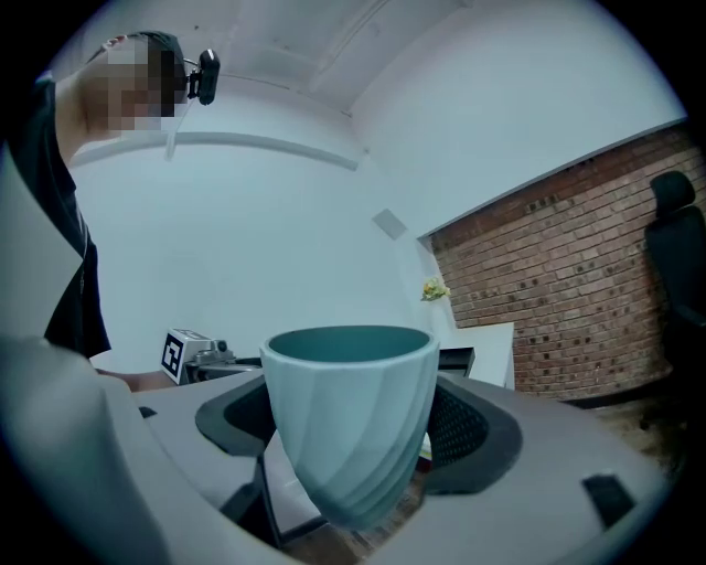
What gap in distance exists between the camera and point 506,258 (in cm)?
77.9

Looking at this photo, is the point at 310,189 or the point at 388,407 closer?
the point at 388,407

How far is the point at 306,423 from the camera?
61 mm

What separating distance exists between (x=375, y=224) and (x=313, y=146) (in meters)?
0.697

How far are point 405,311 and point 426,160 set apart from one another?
3.431ft

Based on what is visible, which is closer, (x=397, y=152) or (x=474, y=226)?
(x=474, y=226)

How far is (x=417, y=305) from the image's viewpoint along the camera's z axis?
3.612 ft

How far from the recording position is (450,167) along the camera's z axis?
0.825 m

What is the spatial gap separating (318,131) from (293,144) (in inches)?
12.72

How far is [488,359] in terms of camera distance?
1.589 ft

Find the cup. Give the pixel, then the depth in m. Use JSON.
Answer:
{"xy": [349, 414], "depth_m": 0.058}

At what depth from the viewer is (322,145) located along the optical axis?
3.195 ft

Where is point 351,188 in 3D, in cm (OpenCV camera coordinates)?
(-1.6, -68.9, 110.6)

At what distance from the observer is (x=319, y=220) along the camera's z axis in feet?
2.881

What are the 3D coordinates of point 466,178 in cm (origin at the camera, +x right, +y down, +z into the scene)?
(66.1, -62.0, 77.3)

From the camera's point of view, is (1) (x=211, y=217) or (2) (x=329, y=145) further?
(2) (x=329, y=145)

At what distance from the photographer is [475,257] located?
0.932m

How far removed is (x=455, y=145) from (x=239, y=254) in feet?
4.388
